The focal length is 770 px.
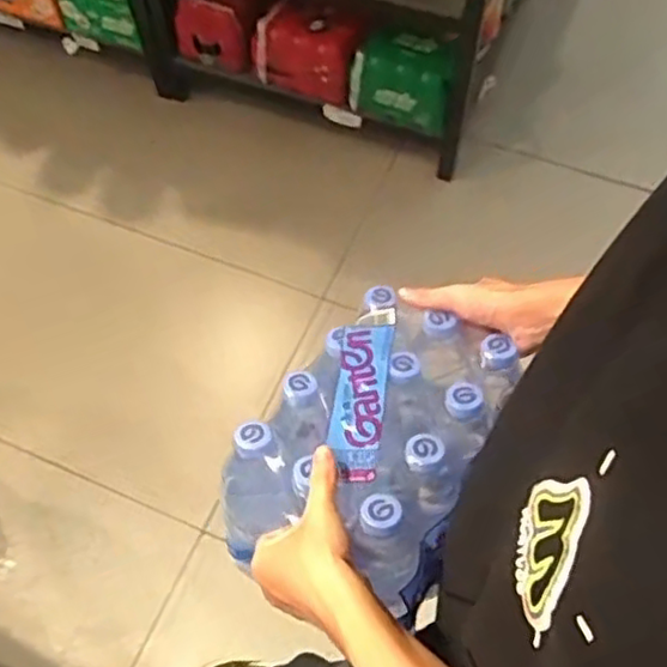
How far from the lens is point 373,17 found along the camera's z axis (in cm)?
173.9

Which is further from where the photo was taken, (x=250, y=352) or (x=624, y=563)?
(x=250, y=352)

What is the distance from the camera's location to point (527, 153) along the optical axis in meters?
1.895

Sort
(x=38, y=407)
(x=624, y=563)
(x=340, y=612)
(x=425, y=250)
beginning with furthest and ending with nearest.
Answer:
(x=425, y=250) → (x=38, y=407) → (x=340, y=612) → (x=624, y=563)

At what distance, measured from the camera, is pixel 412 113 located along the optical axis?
1719mm

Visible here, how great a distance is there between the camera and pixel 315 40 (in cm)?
173.8

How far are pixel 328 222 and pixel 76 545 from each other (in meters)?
0.909

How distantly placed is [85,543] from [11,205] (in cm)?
85.3

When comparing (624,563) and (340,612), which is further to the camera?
(340,612)

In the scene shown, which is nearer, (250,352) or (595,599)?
(595,599)

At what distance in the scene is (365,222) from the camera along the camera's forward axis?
1821 millimetres

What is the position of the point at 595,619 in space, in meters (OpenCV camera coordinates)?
(0.075, 0.082, 0.219)

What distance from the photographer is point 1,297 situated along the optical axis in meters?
1.724

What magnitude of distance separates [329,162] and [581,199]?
1.986 ft

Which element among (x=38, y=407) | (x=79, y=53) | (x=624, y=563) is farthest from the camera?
(x=79, y=53)

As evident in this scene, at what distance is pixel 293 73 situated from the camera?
69.40 inches

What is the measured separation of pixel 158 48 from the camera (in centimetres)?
195.3

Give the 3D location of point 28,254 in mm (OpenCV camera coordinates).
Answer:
(-714, -184, 1777)

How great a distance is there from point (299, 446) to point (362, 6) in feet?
4.520

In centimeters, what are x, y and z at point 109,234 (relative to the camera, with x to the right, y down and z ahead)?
(-53.1, -23.4, 181.1)

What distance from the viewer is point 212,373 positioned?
5.502ft

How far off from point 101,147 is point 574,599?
6.260 feet

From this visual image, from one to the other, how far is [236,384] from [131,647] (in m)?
0.570
